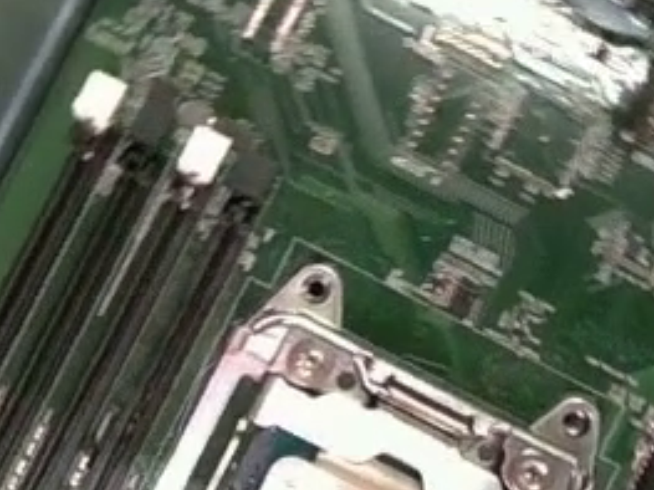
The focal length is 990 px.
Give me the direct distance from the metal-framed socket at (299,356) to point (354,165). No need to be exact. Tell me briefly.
4 centimetres or so.

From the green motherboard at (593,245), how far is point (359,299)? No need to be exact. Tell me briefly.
Roughly 5 centimetres.

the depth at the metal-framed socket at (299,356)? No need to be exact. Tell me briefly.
18 centimetres, roughly.

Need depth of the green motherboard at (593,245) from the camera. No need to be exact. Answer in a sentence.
It's 19 centimetres away.

